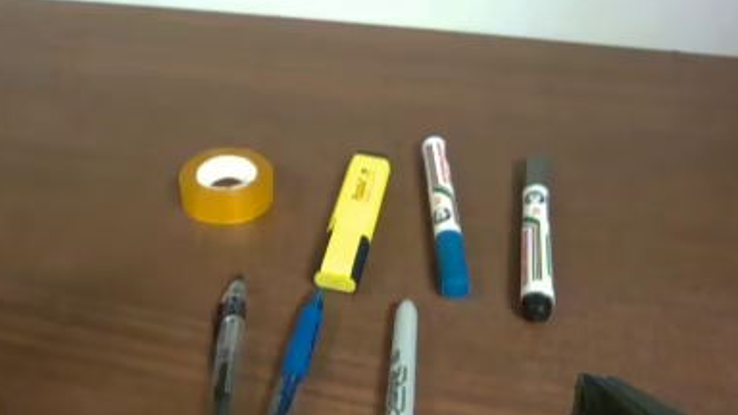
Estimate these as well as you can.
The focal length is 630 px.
what's the real distance pixel (466,68) to pixel (18,360) 41.5 cm
Of pixel (275,266) and pixel (110,58), which sits deeper in the scene? pixel (110,58)
What's nearer the camera in this picture, pixel (460,81) or pixel (375,362)? pixel (375,362)
Distance of pixel (546,112) from the lens? 49.9 cm
Let me know the depth of pixel (18,360). 27.1 cm
Let me know the depth of pixel (466,68). 54.8 cm
Determine the distance from pixel (546,112) to pixel (460,81). 7.3 cm
